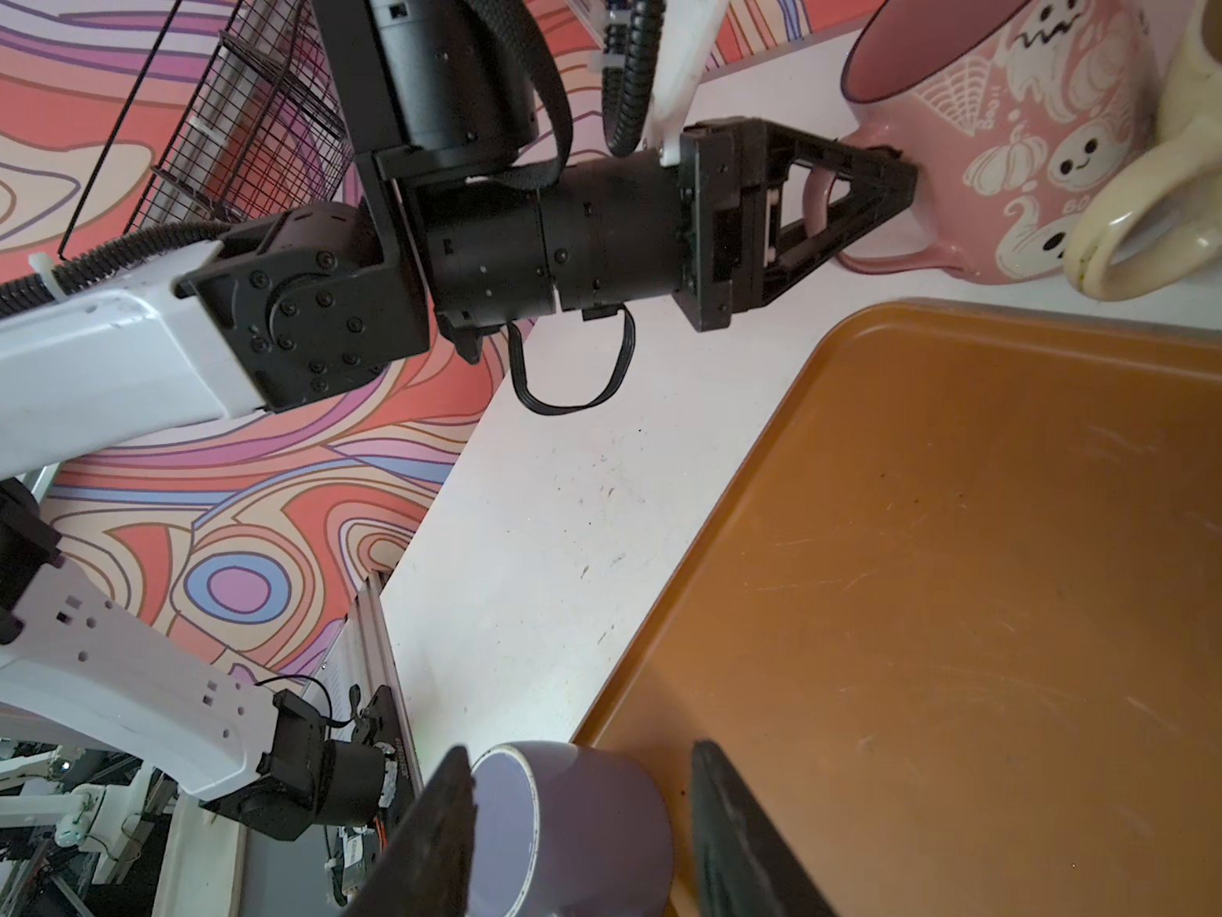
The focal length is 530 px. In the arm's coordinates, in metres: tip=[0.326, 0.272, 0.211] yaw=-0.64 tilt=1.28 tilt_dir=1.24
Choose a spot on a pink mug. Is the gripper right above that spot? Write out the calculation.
Pink mug: pixel (1008, 148)
Where the gripper would land: (923, 854)
Offset right in the picture ~ 0.136 m
Offset up in the picture ~ 0.195 m
Picture right, in the arm's axes = (cos(yaw), sin(yaw)) = (cos(-0.64), sin(-0.64)) = (0.802, -0.597)
Picture up, in the arm's axes = (-sin(yaw), cos(yaw)) = (0.597, 0.802)
Move = offset right * picture right + offset up * picture up = 0.136 * (0.802, -0.597) + 0.195 * (0.597, 0.802) = (0.225, 0.075) m
New position = tip + move = (0.326, 0.272) + (0.225, 0.075) = (0.551, 0.347) m
Length of the move = sqrt(0.225**2 + 0.075**2) = 0.237 m
Lined up (within 0.02 m)? 0.237 >= 0.02, so no
